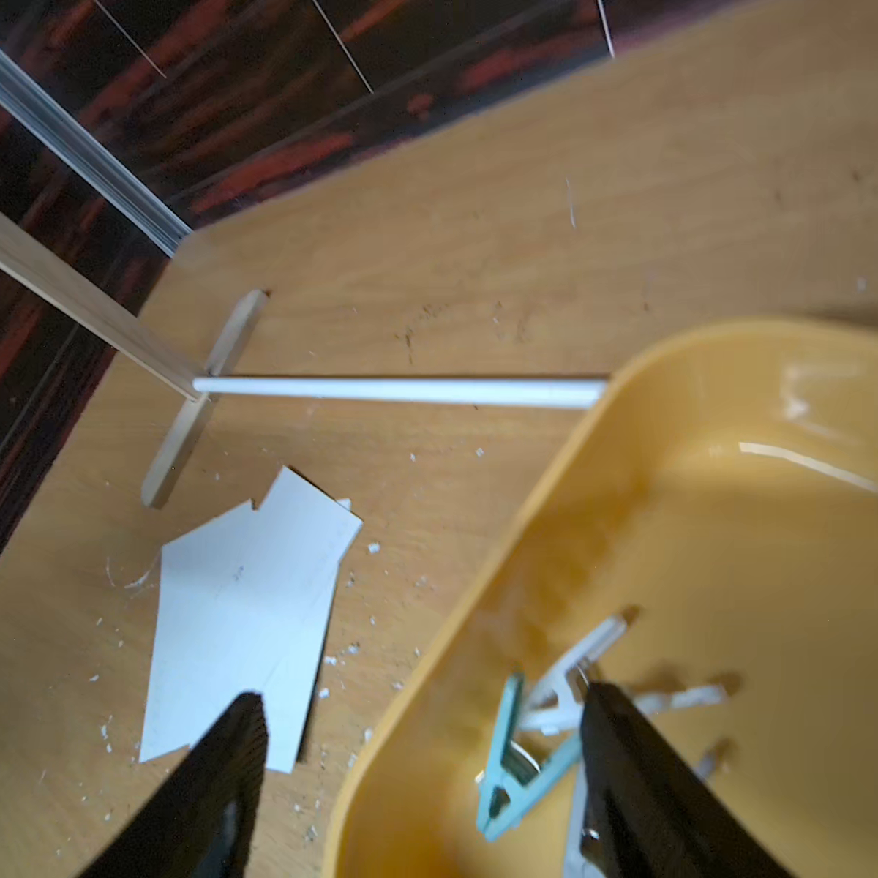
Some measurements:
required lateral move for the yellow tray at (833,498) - right
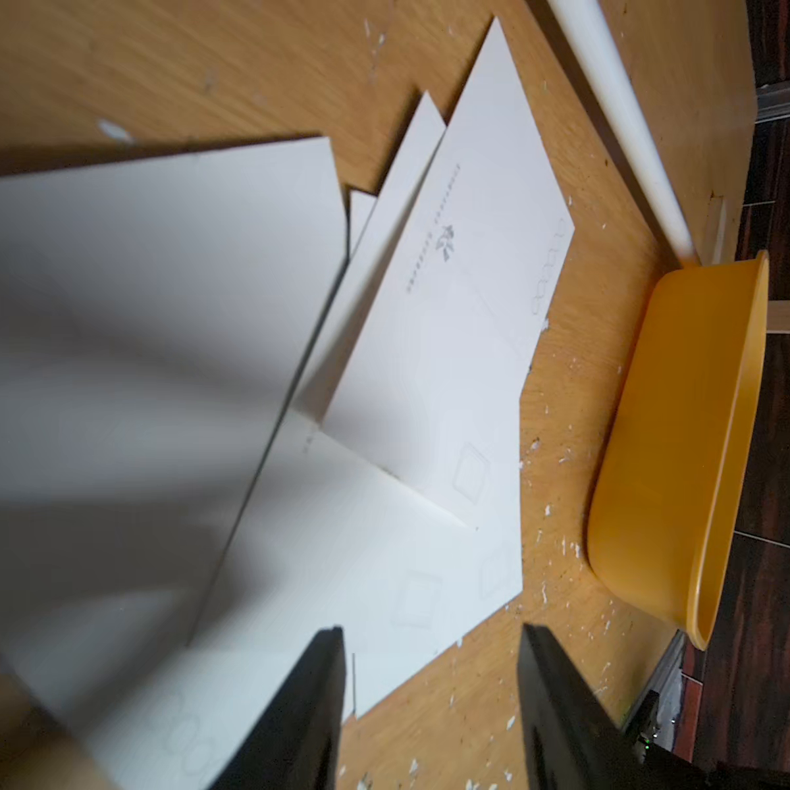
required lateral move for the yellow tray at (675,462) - right
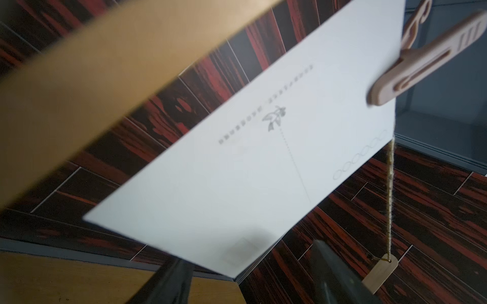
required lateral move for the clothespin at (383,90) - right
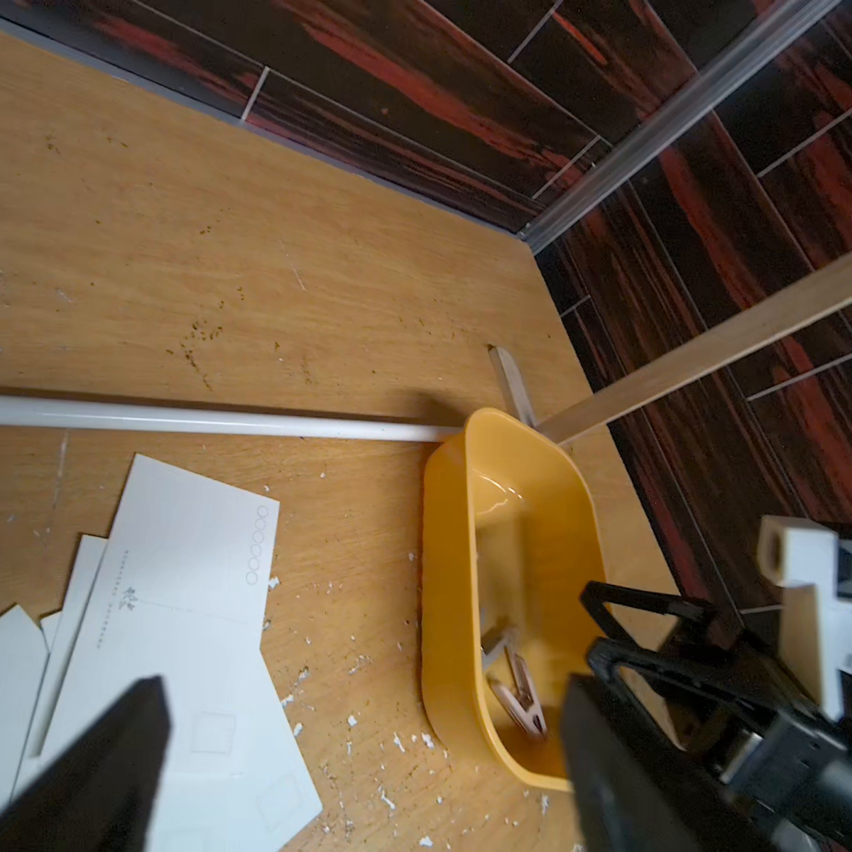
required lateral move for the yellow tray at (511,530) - right
